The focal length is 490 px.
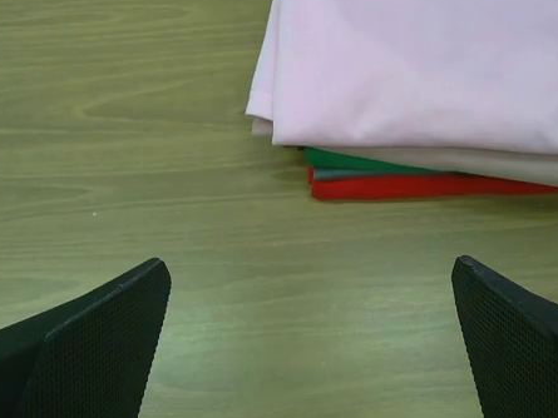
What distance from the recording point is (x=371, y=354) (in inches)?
13.18

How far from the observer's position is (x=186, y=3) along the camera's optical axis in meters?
0.450

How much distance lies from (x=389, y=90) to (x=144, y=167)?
207mm

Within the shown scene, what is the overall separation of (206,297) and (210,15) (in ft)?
0.819

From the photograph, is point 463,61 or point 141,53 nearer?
point 463,61

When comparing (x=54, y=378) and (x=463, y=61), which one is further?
(x=463, y=61)

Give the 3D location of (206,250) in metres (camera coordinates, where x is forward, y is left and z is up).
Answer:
(0.373, 0.053, -0.031)

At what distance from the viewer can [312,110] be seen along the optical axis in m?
0.308

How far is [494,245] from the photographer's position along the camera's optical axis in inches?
13.68

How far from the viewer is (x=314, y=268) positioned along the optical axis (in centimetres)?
35.9

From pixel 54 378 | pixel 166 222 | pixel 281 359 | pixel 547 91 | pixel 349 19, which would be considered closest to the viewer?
pixel 54 378

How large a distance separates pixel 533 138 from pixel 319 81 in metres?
0.134

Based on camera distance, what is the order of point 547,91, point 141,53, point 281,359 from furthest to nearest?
point 141,53
point 281,359
point 547,91

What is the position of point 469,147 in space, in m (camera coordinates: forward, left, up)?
(0.289, -0.116, 0.038)

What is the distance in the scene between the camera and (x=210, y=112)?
1.350ft

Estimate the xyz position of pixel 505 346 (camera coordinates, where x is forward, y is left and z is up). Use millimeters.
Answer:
(102, -49, -30)

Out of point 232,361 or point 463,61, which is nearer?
point 463,61

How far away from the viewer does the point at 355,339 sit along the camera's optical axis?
1.114ft

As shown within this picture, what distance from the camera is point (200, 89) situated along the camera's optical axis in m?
0.419

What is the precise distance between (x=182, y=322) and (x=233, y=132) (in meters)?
0.153

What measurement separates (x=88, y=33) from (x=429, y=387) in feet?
1.338

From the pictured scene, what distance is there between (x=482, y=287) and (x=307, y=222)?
25.4 cm

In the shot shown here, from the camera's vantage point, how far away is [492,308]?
0.363ft
